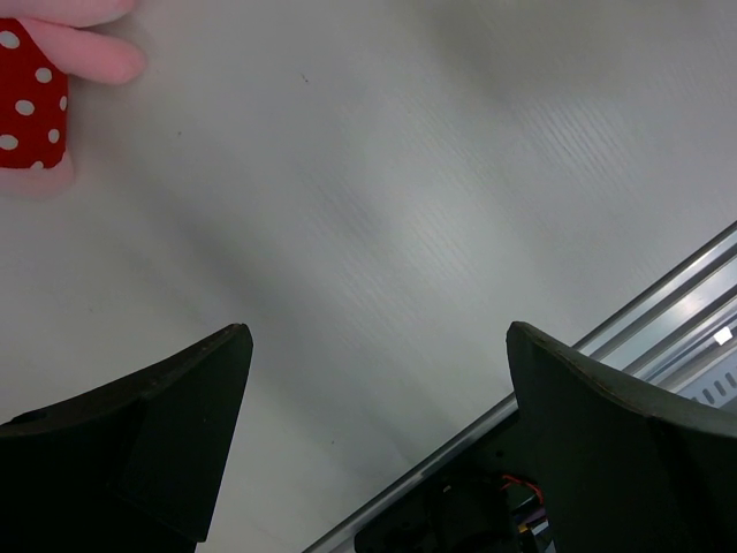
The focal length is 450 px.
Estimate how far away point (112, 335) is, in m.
0.315
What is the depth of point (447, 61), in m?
0.280
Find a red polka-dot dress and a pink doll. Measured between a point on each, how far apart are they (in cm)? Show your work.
Red polka-dot dress: at (35, 89), depth ≈ 22.4 cm
Pink doll: at (44, 43), depth ≈ 22.0 cm
Gap in the image plane ≈ 2.2 cm
Depth gap = 22.4 - 22.0 = 0.4 cm
Total distance = √(gap in the image plane² + depth gap²) = √(2.2² + 0.4²) = 2.2 cm
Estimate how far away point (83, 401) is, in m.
0.084
